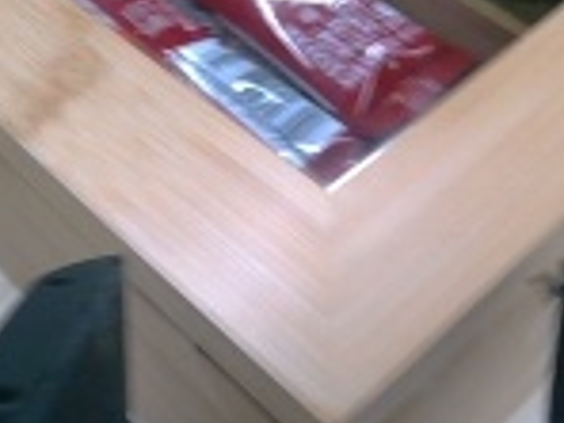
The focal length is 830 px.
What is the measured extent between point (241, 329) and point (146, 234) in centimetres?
1.9

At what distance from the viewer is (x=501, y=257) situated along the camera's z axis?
0.101 m

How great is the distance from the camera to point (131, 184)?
0.110m

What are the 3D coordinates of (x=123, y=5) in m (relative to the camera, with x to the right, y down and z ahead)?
(-0.031, -0.040, 0.165)

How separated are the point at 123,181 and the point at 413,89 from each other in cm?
6.1

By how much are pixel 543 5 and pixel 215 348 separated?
10.6cm

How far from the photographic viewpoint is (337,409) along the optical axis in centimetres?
9.0

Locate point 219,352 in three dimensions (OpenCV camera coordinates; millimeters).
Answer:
(-8, 18, 103)

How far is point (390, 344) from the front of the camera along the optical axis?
0.094 metres

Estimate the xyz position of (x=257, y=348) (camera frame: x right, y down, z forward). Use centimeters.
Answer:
(-0.3, 1.6, 9.4)

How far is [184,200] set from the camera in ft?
0.355

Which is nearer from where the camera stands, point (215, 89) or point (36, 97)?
point (36, 97)

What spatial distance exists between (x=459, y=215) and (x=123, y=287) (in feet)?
0.153

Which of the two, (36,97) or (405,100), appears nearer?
(36,97)

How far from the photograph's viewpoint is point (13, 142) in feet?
0.389

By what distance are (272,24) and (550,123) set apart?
0.062 metres

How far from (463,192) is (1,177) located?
0.241ft

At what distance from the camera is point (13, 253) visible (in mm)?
179

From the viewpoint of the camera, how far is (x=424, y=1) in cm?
15.6

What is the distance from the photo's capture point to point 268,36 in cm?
15.7
